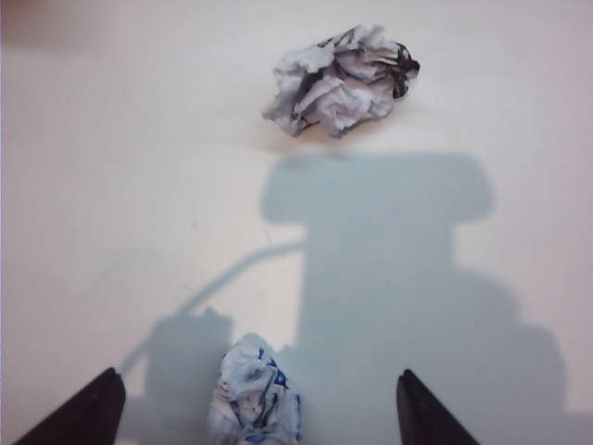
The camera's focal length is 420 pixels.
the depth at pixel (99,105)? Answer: Roughly 17.2 cm
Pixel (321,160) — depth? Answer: Roughly 16.3 cm
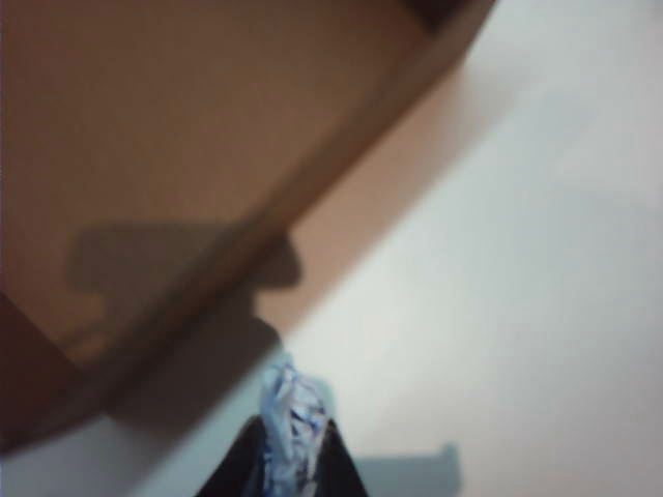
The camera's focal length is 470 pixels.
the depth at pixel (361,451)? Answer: Roughly 17.9 cm
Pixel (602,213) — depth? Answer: Roughly 19.8 cm
